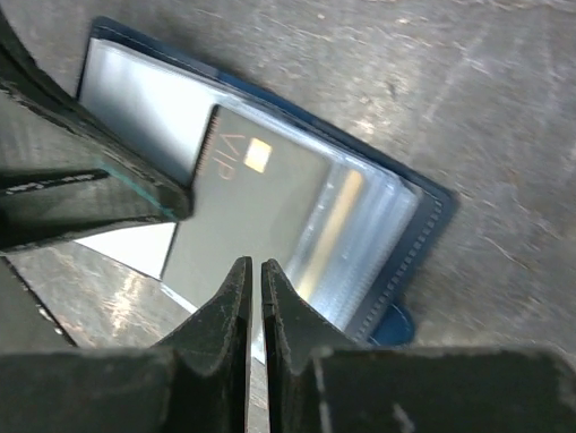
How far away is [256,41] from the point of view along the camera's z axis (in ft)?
0.568

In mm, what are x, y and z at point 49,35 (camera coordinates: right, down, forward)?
(-130, -98, 232)

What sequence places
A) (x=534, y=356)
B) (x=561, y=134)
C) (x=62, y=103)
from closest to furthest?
(x=534, y=356), (x=561, y=134), (x=62, y=103)

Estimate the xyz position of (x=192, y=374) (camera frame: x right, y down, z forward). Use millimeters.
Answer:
(-9, 14, 39)

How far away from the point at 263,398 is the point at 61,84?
194 millimetres

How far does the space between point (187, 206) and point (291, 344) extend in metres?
0.117

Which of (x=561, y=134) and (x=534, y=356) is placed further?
(x=561, y=134)

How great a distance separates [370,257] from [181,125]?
0.093m

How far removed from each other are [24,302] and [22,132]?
0.183 meters

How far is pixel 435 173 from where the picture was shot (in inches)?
5.91

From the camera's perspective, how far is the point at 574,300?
0.451ft

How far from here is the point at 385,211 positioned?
0.158 meters

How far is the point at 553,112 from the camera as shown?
0.431 feet

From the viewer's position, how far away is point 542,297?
0.463 feet

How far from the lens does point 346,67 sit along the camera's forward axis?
0.517 ft

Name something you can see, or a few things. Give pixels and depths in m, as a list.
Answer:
- tan-gold card (334,228): 0.166 m

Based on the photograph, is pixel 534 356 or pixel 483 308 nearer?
pixel 534 356

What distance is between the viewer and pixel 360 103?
15.8 cm
